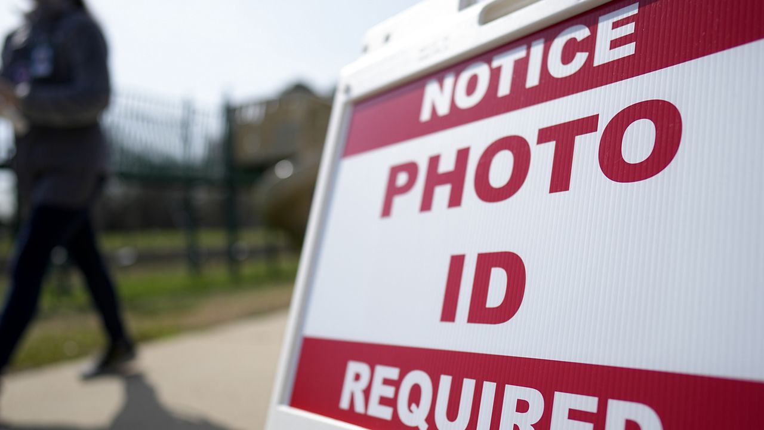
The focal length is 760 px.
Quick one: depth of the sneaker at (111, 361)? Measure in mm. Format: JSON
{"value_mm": 2776}
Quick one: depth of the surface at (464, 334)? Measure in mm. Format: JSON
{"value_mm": 1402}
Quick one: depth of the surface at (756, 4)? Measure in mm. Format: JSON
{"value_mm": 1215}
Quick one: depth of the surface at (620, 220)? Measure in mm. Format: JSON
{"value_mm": 1274}
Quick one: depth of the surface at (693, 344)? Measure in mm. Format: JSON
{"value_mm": 1171}
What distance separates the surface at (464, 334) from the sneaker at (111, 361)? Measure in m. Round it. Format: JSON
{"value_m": 1.81}
